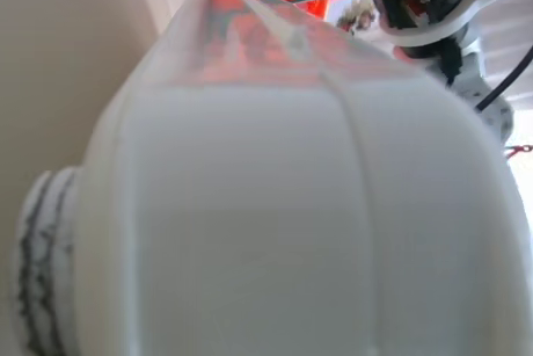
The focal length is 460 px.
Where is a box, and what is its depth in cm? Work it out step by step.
Location: (297, 297)
Endpoints: (75, 245), (532, 245)
Apparent size = 532 - 75 = 457 px
True size ~ 6.3 cm
Distance = focal length * true size / apparent size = 460 * 6.3 / 457 = 6.3 cm
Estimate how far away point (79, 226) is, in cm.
6.3
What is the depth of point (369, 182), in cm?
6.2
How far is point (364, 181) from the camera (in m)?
0.062
